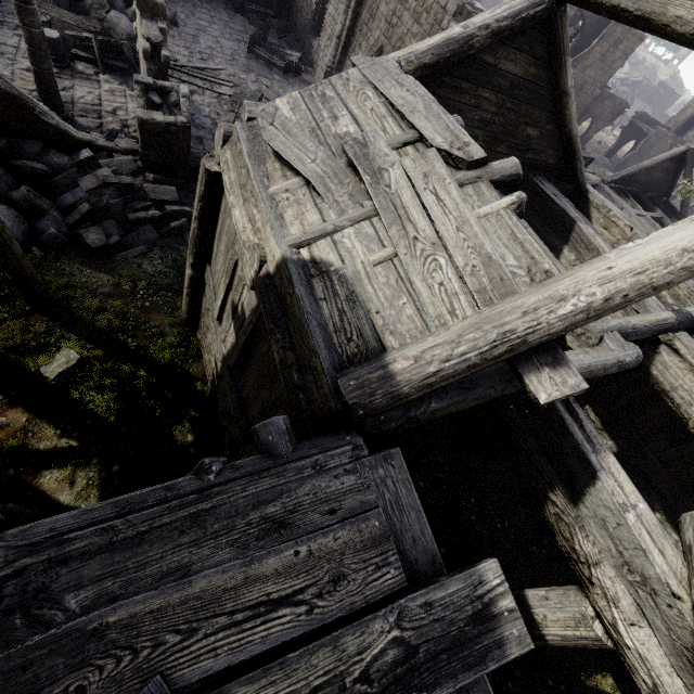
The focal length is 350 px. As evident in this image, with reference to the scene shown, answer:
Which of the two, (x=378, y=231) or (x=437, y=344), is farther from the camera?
(x=378, y=231)

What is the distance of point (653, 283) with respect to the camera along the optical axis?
265 centimetres

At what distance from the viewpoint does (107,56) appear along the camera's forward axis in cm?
1439

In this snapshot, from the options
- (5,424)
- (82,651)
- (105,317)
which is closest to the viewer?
(82,651)

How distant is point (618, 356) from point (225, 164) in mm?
6111

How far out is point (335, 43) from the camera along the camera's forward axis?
18.2 m

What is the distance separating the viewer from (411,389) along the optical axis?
106 inches

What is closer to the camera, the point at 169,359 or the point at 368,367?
the point at 368,367

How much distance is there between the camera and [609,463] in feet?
11.7

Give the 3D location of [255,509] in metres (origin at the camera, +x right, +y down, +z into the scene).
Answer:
(-0.61, 1.07, 2.29)

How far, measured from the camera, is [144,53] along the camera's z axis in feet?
33.5

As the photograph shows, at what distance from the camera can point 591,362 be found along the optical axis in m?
4.39

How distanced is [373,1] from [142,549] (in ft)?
72.5

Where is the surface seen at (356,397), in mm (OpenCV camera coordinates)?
(71, 387, 2664)

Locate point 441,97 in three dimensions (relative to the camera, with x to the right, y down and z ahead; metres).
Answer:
(1.61, -4.23, 5.88)

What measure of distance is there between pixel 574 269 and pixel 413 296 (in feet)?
4.28

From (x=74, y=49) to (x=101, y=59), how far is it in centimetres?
107

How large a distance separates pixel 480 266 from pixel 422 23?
15.5 meters

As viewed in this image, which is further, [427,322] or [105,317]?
[105,317]

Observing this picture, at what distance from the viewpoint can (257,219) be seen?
13.6 ft

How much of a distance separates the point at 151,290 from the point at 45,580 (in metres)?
8.50

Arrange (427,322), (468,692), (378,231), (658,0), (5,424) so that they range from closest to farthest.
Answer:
1. (468,692)
2. (427,322)
3. (378,231)
4. (658,0)
5. (5,424)

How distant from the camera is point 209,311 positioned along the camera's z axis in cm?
716
